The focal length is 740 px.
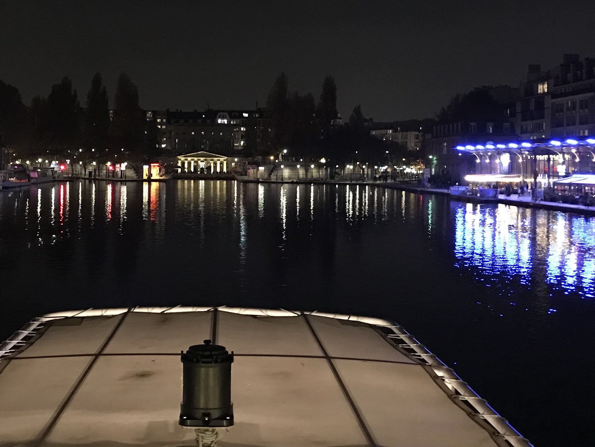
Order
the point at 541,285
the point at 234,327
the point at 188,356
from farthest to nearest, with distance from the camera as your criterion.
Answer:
the point at 541,285 > the point at 234,327 > the point at 188,356

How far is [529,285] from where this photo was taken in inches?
877

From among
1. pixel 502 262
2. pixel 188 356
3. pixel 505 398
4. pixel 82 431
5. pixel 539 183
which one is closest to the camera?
pixel 188 356

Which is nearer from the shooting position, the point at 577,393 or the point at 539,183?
the point at 577,393

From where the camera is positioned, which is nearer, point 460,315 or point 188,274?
point 460,315

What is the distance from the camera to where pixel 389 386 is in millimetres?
4815

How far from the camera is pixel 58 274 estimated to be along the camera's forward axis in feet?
73.6

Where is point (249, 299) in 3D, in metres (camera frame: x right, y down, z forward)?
(-1.26, 1.98, 19.16)

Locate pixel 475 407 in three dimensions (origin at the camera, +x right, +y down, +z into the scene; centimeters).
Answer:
(105, 110, 460)

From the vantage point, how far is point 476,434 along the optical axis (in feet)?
13.1

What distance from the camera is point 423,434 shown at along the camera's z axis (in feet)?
12.9

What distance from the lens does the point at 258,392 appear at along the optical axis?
4.46 meters

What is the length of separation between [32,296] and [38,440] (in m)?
16.3

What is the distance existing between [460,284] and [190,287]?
787 centimetres

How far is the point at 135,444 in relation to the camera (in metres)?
3.49

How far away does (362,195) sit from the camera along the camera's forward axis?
78985mm

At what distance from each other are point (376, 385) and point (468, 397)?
0.55 meters

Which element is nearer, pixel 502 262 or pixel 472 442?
pixel 472 442

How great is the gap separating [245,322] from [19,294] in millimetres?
14426

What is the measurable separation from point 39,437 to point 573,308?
688 inches

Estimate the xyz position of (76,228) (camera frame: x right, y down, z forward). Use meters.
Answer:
(-11.33, 0.26, 36.84)

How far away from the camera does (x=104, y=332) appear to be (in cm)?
604

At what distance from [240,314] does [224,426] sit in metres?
4.04
